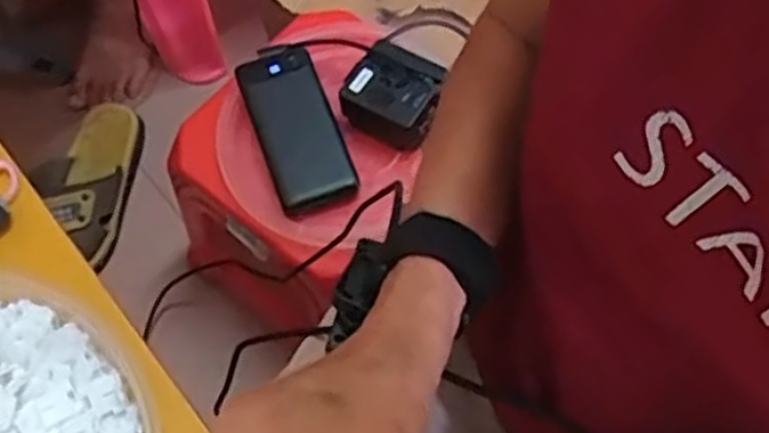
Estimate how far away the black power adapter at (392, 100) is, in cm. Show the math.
Endpoints: (345, 78), (431, 119)
Physical size ≈ 8.9 cm
Apparent size = √((431 − 345)² + (119 − 78)²) = 95 px
Focal length ≈ 810 px
Distance = focal length × physical size ÷ apparent size = 810 × 8.9 ÷ 95 = 75.9 cm
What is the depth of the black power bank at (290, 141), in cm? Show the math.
Endpoints: (269, 55), (325, 206)
Physical size ≈ 14.9 cm
Apparent size = √((325 − 269)² + (206 − 55)²) = 161 px
Distance = focal length × physical size ÷ apparent size = 810 × 14.9 ÷ 161 = 75.0 cm
